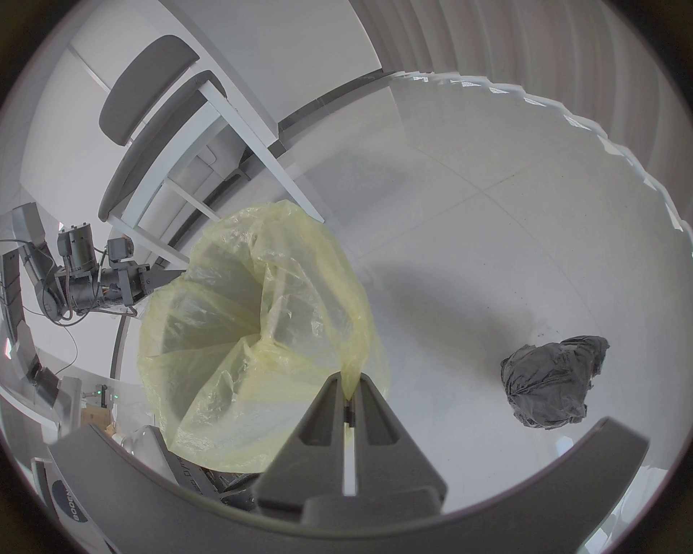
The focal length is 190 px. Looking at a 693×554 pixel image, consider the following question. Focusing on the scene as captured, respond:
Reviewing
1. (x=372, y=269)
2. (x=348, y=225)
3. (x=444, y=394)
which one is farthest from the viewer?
(x=348, y=225)

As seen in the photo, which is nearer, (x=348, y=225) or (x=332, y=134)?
(x=348, y=225)

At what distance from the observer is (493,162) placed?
1.161ft

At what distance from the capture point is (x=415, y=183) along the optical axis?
432mm

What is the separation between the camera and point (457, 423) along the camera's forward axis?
0.196 m

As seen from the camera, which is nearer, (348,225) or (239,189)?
(348,225)

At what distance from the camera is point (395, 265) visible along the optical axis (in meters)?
0.357

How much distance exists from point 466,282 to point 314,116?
1.720 m

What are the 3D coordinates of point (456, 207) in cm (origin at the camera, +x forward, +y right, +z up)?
(35.1, 23.6, 15.0)

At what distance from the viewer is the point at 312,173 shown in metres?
0.693

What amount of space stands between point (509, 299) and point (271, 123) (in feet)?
5.281

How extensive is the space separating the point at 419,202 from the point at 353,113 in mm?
965

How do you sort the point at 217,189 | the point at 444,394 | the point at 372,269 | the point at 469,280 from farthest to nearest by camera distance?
the point at 217,189 → the point at 372,269 → the point at 469,280 → the point at 444,394

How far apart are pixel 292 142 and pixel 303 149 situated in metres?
0.300

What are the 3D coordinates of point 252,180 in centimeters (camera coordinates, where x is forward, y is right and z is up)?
(105.5, -60.7, 62.7)

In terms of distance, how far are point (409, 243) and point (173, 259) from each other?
56.6 centimetres

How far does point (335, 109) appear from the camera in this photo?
1.111m

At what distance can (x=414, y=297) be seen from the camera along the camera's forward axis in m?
0.315

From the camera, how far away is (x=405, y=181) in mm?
449

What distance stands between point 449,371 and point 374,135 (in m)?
0.817

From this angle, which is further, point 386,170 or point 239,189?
point 239,189

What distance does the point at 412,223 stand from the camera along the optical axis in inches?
15.04

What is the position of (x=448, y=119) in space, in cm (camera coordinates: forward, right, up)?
(51.1, 37.9, 58.7)
